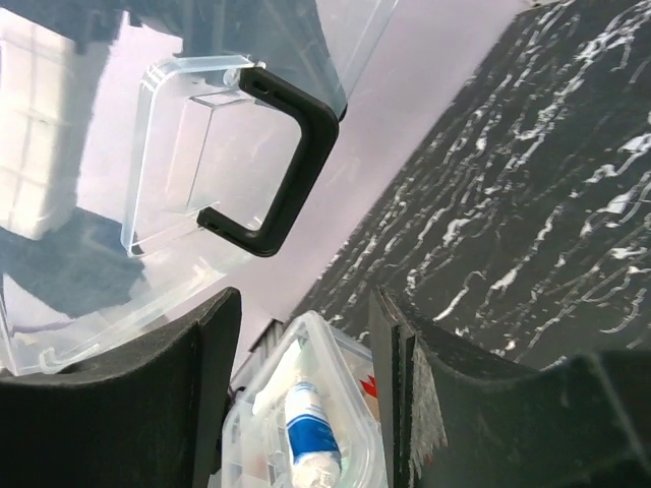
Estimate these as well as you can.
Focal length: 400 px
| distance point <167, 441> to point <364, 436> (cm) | 18.7 |
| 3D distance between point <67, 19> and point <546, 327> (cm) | 42.1 |
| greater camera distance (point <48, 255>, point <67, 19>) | point <48, 255> |
